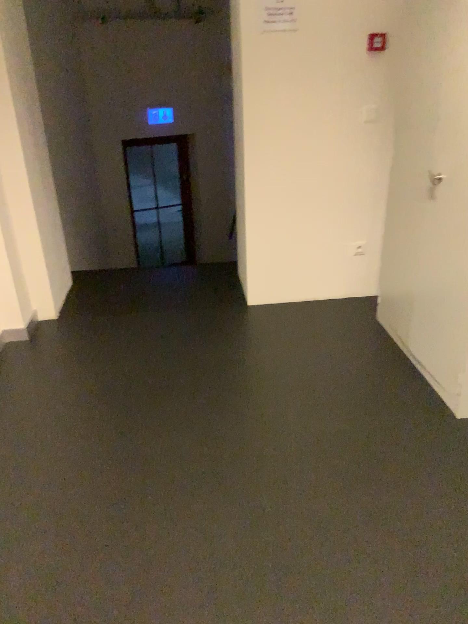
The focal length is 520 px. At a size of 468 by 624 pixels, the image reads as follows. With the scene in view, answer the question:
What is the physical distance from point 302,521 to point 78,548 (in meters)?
0.75

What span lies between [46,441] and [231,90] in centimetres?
205

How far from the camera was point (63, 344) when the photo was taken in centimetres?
296

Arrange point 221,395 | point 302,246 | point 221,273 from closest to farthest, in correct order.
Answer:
point 221,395
point 302,246
point 221,273

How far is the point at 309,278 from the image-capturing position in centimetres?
336

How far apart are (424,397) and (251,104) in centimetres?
179

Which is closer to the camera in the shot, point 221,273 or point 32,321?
point 32,321

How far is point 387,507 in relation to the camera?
1.82 meters

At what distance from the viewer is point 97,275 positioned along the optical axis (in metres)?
4.03

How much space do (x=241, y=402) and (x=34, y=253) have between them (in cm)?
154

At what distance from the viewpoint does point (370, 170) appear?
310cm

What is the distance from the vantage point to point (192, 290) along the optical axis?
3.68 m

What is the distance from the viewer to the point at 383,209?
10.2 ft

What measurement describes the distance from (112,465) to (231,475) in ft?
1.56

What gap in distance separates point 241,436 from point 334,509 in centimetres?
52

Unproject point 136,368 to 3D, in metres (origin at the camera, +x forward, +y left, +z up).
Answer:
(2.71, 0.50, -0.33)

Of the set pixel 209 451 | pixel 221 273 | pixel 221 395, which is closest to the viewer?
pixel 209 451

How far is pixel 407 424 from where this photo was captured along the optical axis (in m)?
2.22

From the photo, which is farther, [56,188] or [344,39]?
[56,188]

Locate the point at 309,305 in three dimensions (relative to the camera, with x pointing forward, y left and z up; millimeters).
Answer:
(3363, -497, 3)

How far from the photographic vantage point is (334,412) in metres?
2.32

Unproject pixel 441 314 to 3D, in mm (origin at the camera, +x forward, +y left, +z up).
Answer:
(2316, -930, -41)

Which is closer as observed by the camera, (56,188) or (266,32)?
(266,32)
